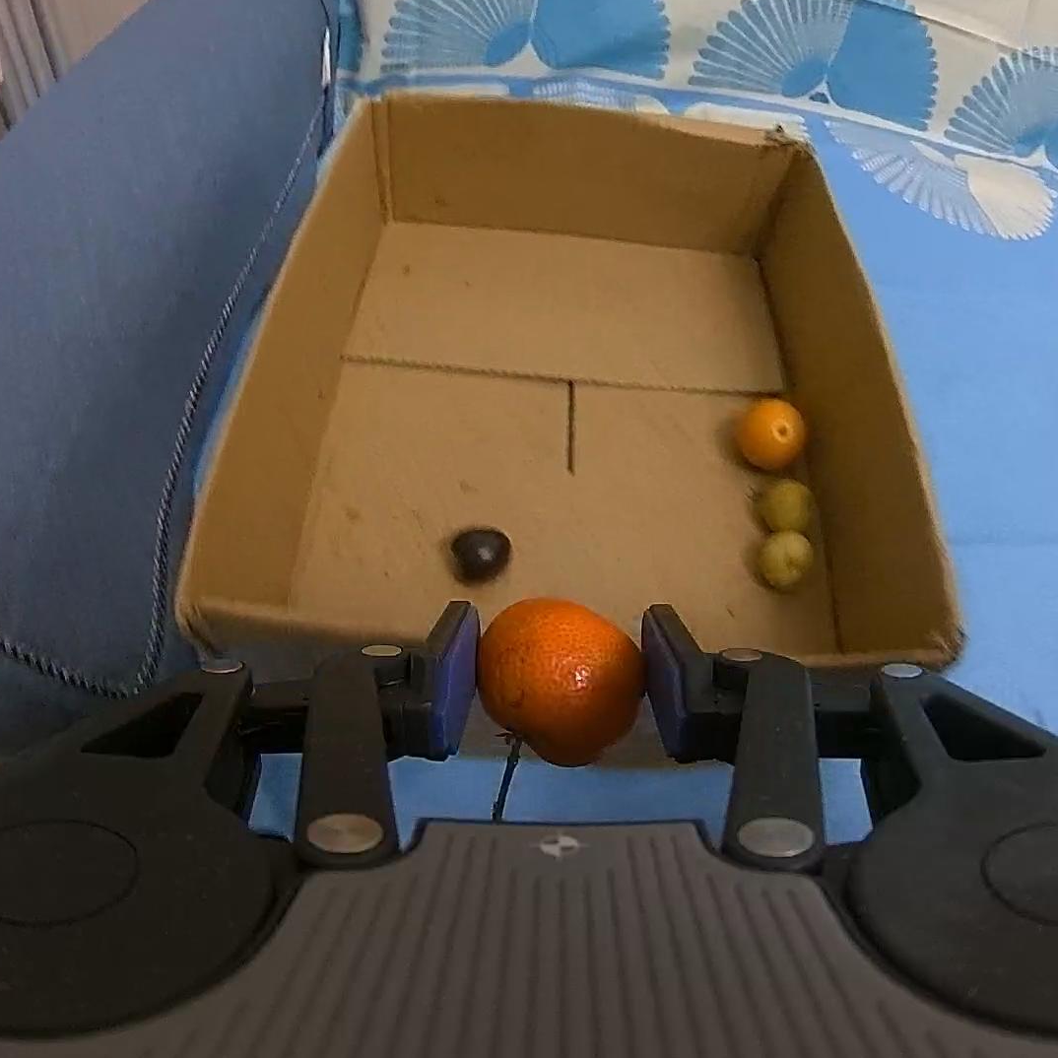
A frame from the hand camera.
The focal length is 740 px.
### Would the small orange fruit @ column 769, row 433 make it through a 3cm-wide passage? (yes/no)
no

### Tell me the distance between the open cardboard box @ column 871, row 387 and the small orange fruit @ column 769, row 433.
approx. 6.3cm

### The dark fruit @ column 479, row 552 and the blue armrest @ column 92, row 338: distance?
approx. 21.2cm

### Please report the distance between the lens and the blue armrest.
approx. 29.0cm

